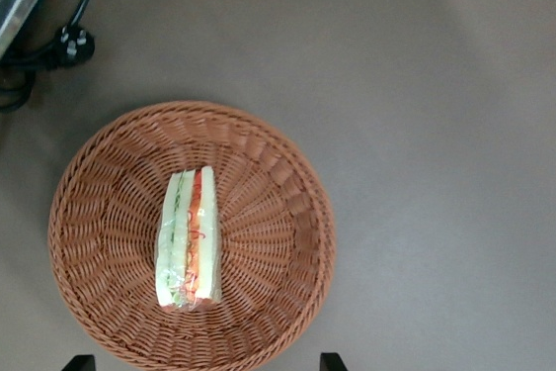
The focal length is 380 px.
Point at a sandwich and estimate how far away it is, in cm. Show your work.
Pixel: (188, 239)
Opposite edges: (156, 239), (219, 238)
Size in the image = sqrt((219 - 156)**2 + (239 - 238)**2) = 63 px
True size ~ 5.9 cm
Distance = focal length * true size / size in the image = 380 * 5.9 / 63 = 35.6 cm
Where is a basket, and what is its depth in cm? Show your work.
Pixel: (275, 180)
Opposite edges: (47, 240), (335, 240)
Size in the image = 335 - 47 = 288 px
True size ~ 29.6 cm
Distance = focal length * true size / size in the image = 380 * 29.6 / 288 = 39.1 cm
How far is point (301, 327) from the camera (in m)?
0.413
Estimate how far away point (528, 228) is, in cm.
45.4
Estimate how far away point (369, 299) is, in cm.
46.8
